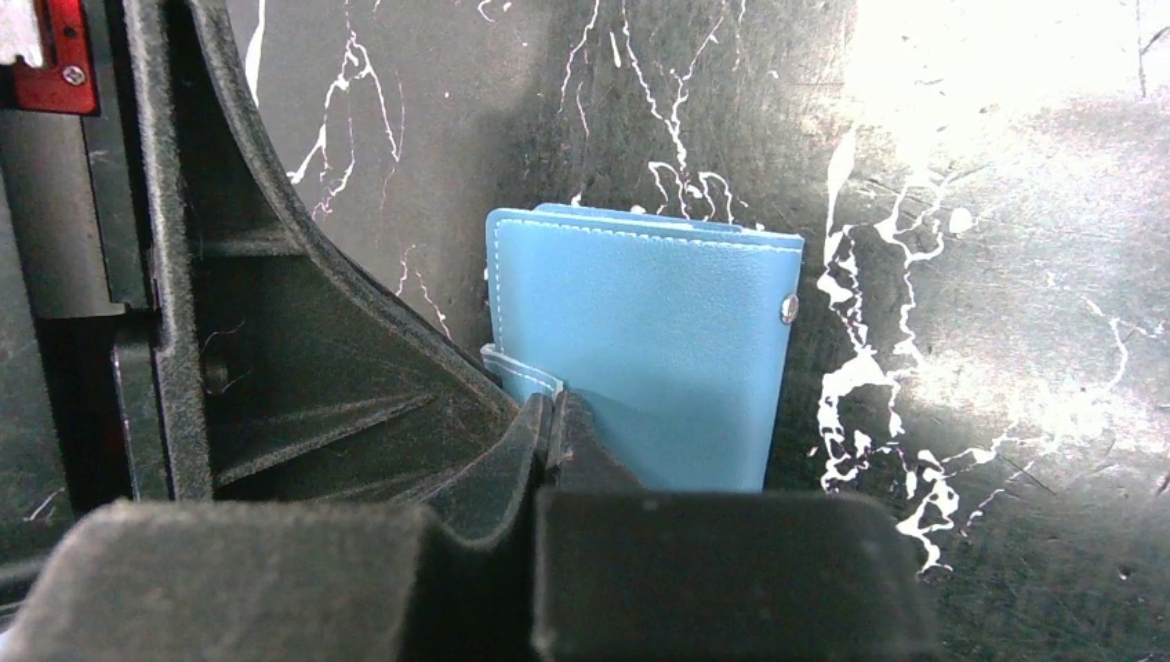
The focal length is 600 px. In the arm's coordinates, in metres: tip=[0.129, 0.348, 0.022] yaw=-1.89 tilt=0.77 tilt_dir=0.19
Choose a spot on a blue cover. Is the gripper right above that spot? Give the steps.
Blue cover: pixel (635, 297)
Going straight down, the gripper lands at: (589, 385)
Offset right in the image ≈ 0.021 m
Offset up in the image ≈ 0.029 m
Image right, in the arm's axes = (cos(yaw), sin(yaw)) = (cos(-1.89), sin(-1.89)) = (-0.314, -0.949)
Image up, in the arm's axes = (-sin(yaw), cos(yaw)) = (0.949, -0.314)
Move = offset right · image right + offset up · image up = 0.021 · (-0.314, -0.949) + 0.029 · (0.949, -0.314) = (0.021, -0.029) m
Goal = tip + move = (0.129, 0.348) + (0.021, -0.029) = (0.150, 0.319) m
Distance to move = √(0.021² + (-0.029)²) = 0.036 m
Lined up (within 0.02 m)? 0.036 ≥ 0.02, so no
